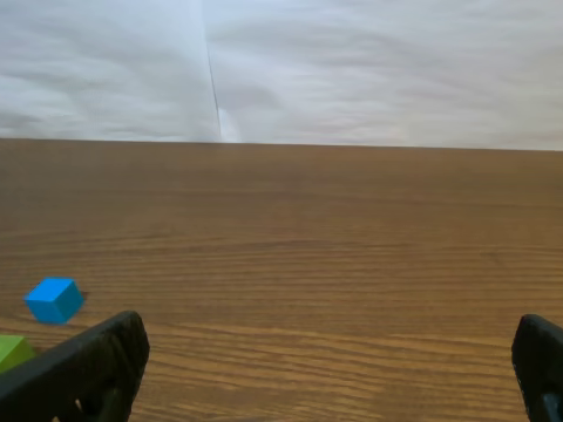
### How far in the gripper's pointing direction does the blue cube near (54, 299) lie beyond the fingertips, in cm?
16.4 centimetres

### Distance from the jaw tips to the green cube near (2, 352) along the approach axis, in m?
0.110 metres

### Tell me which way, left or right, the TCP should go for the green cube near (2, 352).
Left

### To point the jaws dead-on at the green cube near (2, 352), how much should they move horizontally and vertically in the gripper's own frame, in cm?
22.7 centimetres left and 13.4 centimetres down

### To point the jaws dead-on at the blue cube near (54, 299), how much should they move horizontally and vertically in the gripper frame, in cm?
22.6 centimetres left and 13.4 centimetres down

